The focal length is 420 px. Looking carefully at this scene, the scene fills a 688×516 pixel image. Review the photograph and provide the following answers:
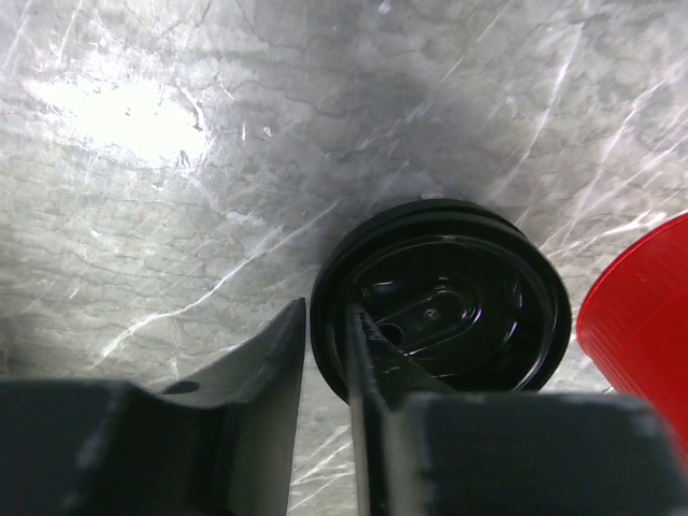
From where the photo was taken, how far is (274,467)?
0.315 ft

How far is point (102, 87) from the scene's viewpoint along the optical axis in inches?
4.72

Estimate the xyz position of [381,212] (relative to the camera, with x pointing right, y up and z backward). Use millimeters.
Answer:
(14, 18, -157)

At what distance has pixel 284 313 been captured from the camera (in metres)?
0.128

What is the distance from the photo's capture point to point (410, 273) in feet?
0.496

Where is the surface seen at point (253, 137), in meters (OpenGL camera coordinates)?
(-0.029, 0.040, -0.134)

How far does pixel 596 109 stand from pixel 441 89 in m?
0.058

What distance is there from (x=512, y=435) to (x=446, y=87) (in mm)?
125

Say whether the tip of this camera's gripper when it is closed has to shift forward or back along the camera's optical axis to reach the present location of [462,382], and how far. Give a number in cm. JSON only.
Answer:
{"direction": "forward", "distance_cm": 1.9}

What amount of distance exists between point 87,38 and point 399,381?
0.392 ft

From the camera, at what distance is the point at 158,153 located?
0.437ft

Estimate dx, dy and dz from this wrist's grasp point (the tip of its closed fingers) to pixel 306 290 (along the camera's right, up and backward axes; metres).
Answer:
(-0.009, 0.005, -0.026)

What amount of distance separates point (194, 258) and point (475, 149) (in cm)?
11.0

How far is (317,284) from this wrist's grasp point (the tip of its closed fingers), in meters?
0.011

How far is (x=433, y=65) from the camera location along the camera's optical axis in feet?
0.424

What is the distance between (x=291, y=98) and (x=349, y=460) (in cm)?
21.8

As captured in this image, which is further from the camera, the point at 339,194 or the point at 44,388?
the point at 339,194

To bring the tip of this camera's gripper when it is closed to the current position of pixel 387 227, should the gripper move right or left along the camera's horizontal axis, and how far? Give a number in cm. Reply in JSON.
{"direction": "right", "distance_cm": 2.1}

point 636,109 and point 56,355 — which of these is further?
point 56,355

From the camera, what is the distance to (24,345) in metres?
0.171

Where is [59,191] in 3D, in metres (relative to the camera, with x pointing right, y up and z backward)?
(-0.092, 0.022, -0.136)

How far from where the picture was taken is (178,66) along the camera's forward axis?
0.119 metres

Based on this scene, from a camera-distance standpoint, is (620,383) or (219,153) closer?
(219,153)

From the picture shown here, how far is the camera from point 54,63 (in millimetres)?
115

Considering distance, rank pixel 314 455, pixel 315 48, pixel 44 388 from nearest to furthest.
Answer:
pixel 44 388, pixel 315 48, pixel 314 455

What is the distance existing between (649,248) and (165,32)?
0.201m

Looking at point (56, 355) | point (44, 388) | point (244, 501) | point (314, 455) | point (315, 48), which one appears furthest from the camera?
point (314, 455)
